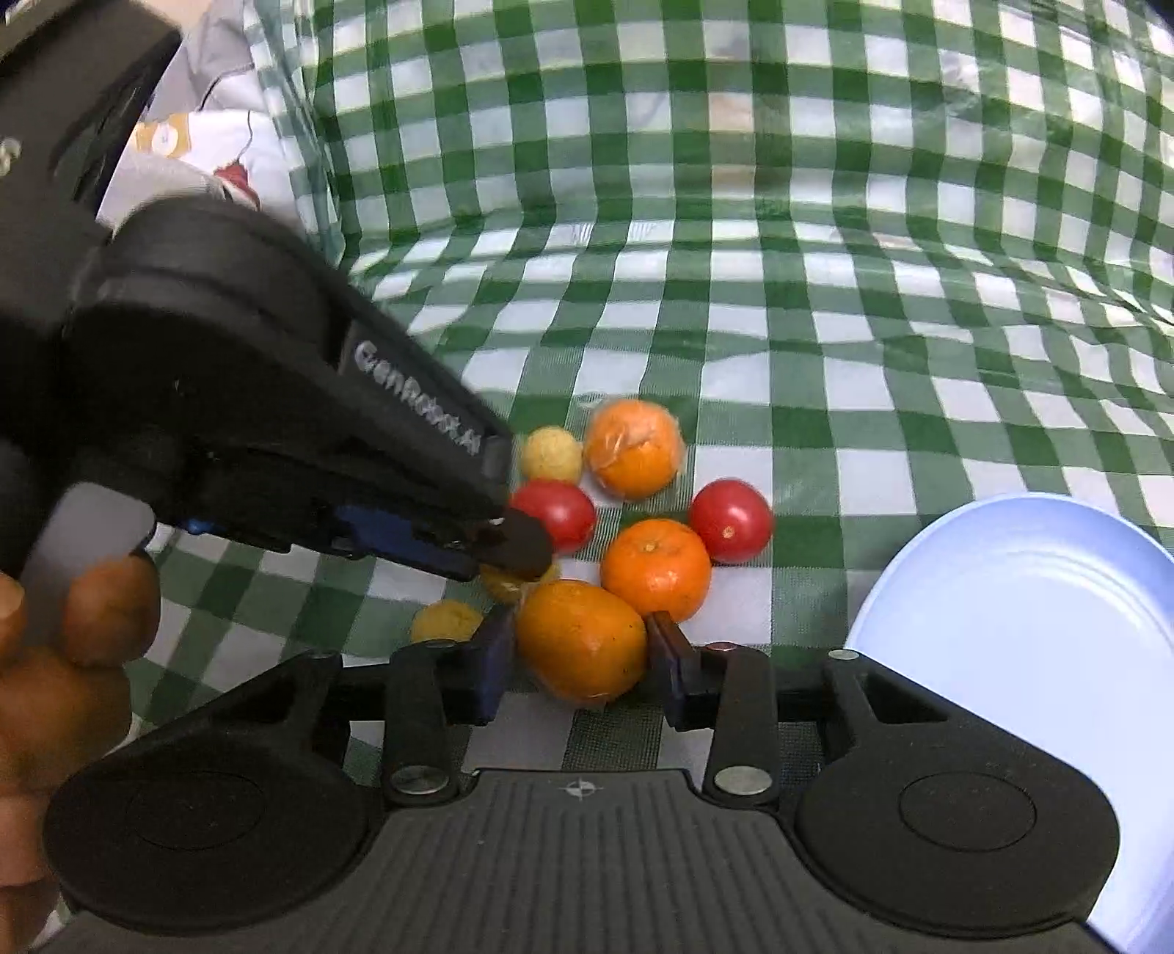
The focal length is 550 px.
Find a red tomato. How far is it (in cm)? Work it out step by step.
Position in the image: (731, 514)
Endpoints: (708, 484), (755, 555)
Size in the image = sqrt((755 - 708)^2 + (555 - 484)^2) = 85 px
Actual size ≈ 3.0 cm
Distance = focal length * actual size / size in the image = 550 * 3.0 / 85 = 19.4 cm
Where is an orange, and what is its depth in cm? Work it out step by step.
Position in the image: (658, 564)
Endpoints: (617, 535), (703, 600)
Size in the image = sqrt((703 - 617)^2 + (600 - 535)^2) = 108 px
Actual size ≈ 3.6 cm
Distance = focal length * actual size / size in the image = 550 * 3.6 / 108 = 18.3 cm
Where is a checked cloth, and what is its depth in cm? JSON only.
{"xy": [878, 240], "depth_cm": 32.2}
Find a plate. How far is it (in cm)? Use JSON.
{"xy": [1029, 607], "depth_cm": 14.9}
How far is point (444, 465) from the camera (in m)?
0.091
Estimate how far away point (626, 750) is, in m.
0.155
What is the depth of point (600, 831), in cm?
4.9
